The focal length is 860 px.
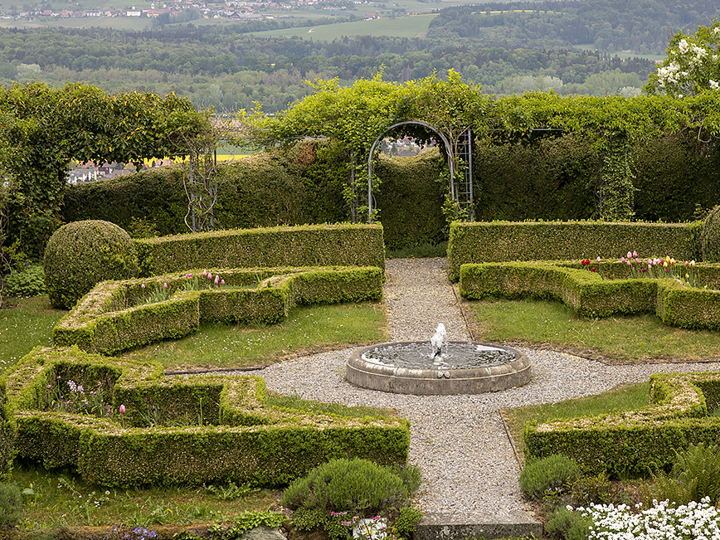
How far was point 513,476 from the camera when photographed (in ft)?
27.1

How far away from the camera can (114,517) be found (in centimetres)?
759

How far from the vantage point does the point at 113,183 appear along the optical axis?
2087 centimetres

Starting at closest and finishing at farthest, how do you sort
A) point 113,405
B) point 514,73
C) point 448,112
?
point 113,405 < point 448,112 < point 514,73

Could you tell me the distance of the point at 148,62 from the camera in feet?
142

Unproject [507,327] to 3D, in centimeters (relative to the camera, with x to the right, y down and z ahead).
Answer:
(245, 95, 1417)

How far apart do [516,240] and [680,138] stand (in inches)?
286

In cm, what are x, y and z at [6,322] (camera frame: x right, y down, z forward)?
(-606, 89, 1533)

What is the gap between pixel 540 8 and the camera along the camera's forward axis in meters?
56.5

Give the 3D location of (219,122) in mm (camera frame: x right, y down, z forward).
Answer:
(-3245, -3430, 20171)

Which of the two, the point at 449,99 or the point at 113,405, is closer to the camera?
the point at 113,405

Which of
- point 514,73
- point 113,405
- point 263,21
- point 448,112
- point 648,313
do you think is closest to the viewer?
point 113,405

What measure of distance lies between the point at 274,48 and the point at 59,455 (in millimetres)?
44440

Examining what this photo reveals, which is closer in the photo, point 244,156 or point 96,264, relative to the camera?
point 96,264

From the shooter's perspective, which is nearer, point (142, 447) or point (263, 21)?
point (142, 447)

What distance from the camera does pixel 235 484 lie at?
319 inches

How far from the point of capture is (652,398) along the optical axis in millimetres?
9484

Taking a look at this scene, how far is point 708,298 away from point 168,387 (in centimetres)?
847

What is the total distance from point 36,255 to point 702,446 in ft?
51.8

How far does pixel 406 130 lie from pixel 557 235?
5.33m

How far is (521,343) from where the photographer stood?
43.8ft

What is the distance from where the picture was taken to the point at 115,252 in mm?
15975

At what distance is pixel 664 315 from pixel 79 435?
934 cm
